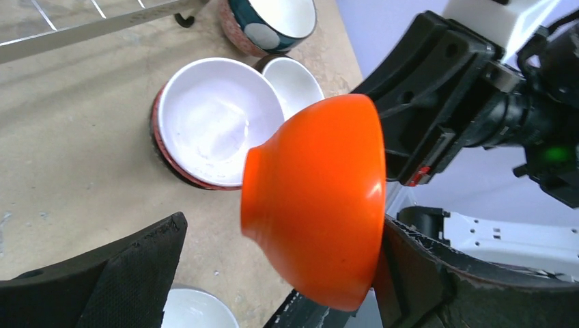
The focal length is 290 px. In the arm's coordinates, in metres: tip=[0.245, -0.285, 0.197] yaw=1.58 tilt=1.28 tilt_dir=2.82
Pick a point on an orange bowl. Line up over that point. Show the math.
Orange bowl: pixel (314, 204)
Where the gripper would land: (136, 234)
Offset right in the image ≈ -0.015 m, after correcting for the viewing angle (in raw pixels, the point is right of the landing spot)
Offset up in the image ≈ 0.000 m
Image right, in the arm's axes = (cos(yaw), sin(yaw)) = (cos(1.58), sin(1.58)) = (-0.009, 1.000)
Image up, in the arm's axes = (-sin(yaw), cos(yaw)) = (-1.000, -0.009)
Move = offset right · image right + offset up · image up = -0.015 · (-0.009, 1.000) + 0.000 · (-1.000, -0.009) = (0.000, -0.015) m
Target = tip + move = (0.245, -0.285) + (0.000, -0.015) = (0.245, -0.300) m
Distance to move = √(0.000² + (-0.015)²) = 0.015 m
Already lined up (within 0.02 m)? 0.015 < 0.02, so yes
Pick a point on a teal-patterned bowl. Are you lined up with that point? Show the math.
Teal-patterned bowl: pixel (269, 20)
Where the gripper would land: (136, 234)
Offset right in the image ≈ 0.067 m
Offset up in the image ≈ 0.227 m
Image right, in the arm's axes = (cos(yaw), sin(yaw)) = (cos(1.58), sin(1.58)) = (-0.009, 1.000)
Image up, in the arm's axes = (-sin(yaw), cos(yaw)) = (-1.000, -0.009)
Move = offset right · image right + offset up · image up = 0.067 · (-0.009, 1.000) + 0.227 · (-1.000, -0.009) = (-0.228, 0.065) m
Target = tip + move = (0.245, -0.285) + (-0.228, 0.065) = (0.017, -0.220) m
Distance to move = √((-0.228)² + 0.065²) = 0.237 m
Lined up (within 0.02 m)? 0.237 ≥ 0.02, so no
